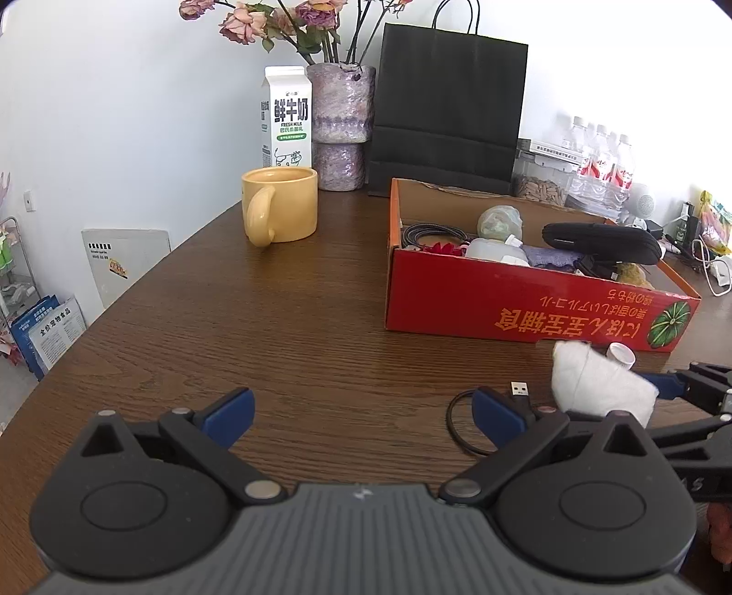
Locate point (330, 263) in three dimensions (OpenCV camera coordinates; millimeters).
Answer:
(-36, -44, 357)

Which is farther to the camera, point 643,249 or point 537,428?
point 643,249

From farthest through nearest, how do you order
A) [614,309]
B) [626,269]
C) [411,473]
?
[626,269] → [614,309] → [411,473]

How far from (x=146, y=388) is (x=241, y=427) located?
0.130m

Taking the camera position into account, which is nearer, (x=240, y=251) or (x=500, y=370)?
(x=500, y=370)

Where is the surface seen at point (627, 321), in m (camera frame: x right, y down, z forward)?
(0.234, 0.014, 0.236)

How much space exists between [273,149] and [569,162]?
18.96 inches

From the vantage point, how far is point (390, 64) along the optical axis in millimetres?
466

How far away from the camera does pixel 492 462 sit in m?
0.067

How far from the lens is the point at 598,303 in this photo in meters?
0.228

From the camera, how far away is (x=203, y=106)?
2.027 feet

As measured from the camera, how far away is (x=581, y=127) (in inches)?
20.48

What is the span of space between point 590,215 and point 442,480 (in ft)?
1.415

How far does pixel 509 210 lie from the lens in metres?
0.382

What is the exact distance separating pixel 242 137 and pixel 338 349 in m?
0.625

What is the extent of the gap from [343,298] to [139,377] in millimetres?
183

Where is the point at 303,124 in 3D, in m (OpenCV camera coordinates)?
(-0.099, -0.297, 0.500)

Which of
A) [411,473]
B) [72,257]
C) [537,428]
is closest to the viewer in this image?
[537,428]

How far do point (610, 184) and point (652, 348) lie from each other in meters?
0.487

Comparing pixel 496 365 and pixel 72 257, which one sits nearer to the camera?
pixel 496 365

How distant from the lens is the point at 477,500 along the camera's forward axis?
56 millimetres

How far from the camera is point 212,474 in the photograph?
0.062m

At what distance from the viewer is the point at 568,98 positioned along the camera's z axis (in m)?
0.516
